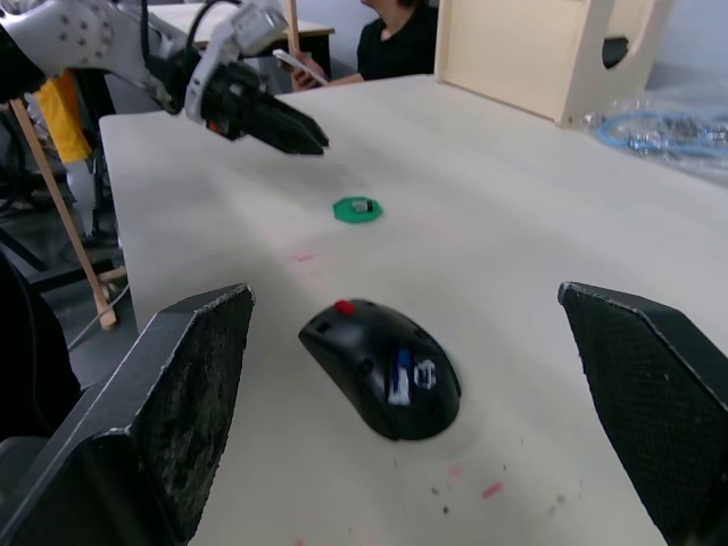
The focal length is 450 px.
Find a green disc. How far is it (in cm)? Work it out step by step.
Position in the image: (353, 209)
Edge pixels: (333, 210), (381, 210)
Apparent size = 381 - 333 = 48 px
Real size ≈ 4.5 cm
Distance from the camera = focal length × real size / apparent size = 450 × 4.5 / 48 = 42.2 cm
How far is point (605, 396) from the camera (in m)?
0.085
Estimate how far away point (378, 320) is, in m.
0.265
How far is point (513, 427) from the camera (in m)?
0.235
